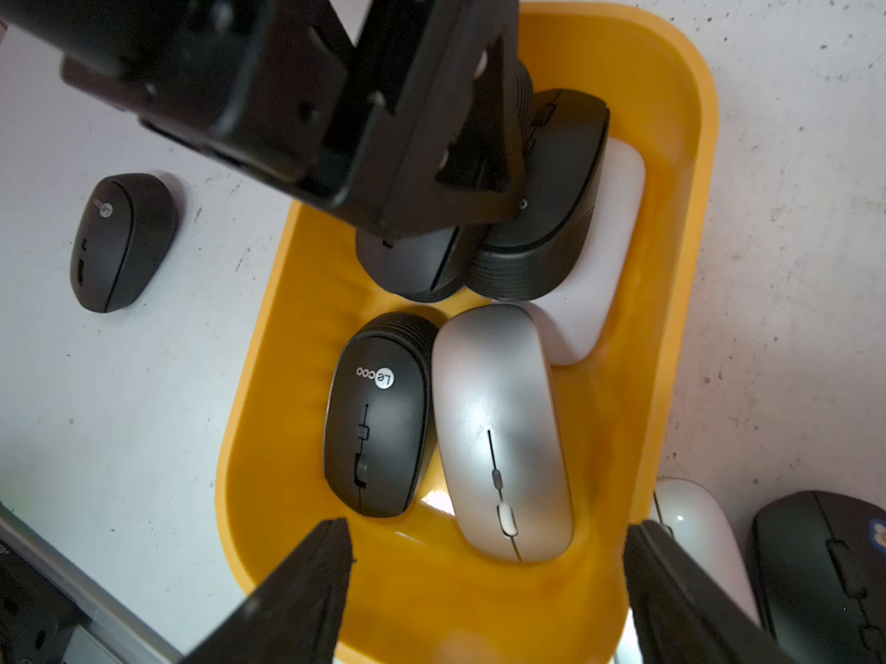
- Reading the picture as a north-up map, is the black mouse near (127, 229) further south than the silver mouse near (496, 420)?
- No.
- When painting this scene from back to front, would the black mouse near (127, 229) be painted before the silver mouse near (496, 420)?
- Yes.
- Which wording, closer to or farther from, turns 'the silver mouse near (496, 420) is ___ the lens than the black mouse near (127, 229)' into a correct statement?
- Closer to.
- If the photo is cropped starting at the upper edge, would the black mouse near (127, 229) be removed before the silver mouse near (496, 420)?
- Yes.
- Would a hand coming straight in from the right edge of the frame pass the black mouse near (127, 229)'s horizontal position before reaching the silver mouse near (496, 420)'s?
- No.
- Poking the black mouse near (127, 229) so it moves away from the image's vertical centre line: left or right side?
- Right.
